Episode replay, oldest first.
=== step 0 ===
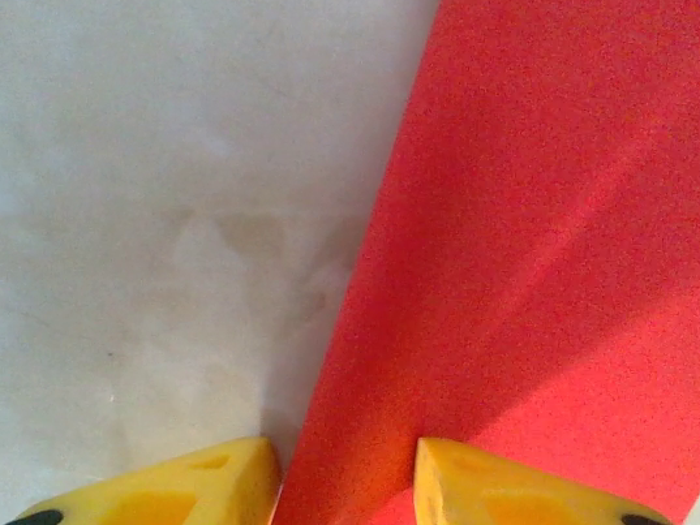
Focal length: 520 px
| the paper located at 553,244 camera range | 9.0 cm. |
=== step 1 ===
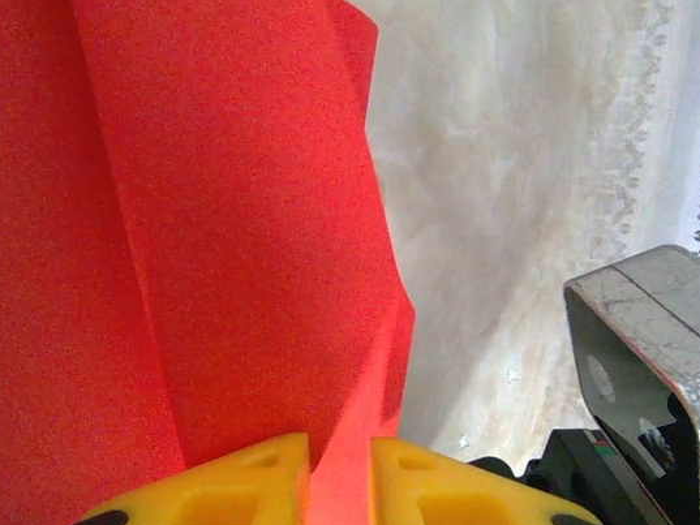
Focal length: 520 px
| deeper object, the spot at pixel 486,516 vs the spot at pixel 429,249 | The spot at pixel 429,249. |
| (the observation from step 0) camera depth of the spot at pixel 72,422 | 8.1 cm. |
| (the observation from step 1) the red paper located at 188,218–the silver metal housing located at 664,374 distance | 7.7 cm. |
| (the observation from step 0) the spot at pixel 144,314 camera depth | 7.8 cm. |
